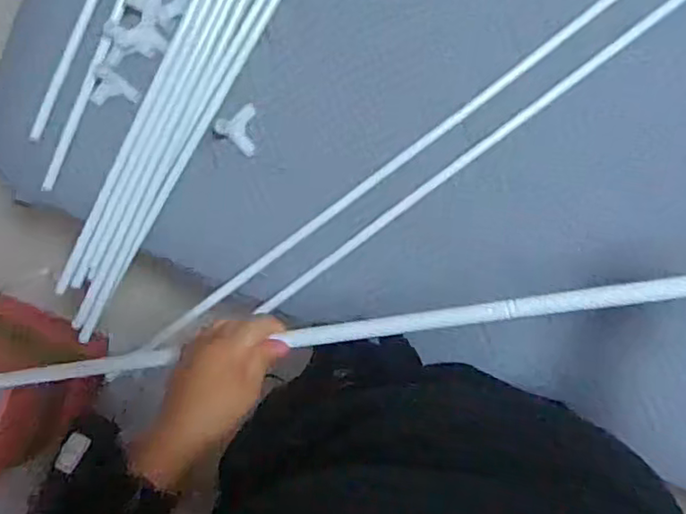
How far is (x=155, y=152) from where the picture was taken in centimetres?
88.4

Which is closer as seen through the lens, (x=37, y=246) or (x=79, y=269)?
(x=79, y=269)

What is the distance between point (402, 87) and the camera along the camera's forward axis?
87.5 centimetres

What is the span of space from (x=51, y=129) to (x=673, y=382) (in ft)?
3.312

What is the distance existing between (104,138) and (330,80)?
33.3 centimetres

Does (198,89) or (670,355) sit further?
(670,355)

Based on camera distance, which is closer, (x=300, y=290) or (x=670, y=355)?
(x=300, y=290)

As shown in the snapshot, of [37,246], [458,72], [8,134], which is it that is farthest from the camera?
[37,246]

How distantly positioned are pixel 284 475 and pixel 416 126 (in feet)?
1.749

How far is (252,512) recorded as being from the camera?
0.498 metres

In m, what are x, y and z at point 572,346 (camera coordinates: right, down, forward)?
(0.358, 0.139, 0.976)

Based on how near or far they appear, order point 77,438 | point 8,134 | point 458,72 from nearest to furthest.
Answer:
1. point 77,438
2. point 458,72
3. point 8,134

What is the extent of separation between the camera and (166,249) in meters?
0.909

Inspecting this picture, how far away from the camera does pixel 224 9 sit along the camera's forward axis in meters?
0.857

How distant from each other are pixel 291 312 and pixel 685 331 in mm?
602

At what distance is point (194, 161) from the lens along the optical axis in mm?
891

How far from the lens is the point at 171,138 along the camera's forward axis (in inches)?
34.73

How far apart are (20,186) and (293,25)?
48.7 cm

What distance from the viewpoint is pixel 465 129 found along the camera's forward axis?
33.57 inches

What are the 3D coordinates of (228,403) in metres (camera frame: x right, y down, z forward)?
(-0.089, 0.114, 0.489)

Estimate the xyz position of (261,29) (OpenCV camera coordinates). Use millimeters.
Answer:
(-112, -313, 865)

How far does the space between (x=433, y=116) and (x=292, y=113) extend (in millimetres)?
197

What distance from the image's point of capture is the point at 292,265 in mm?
888
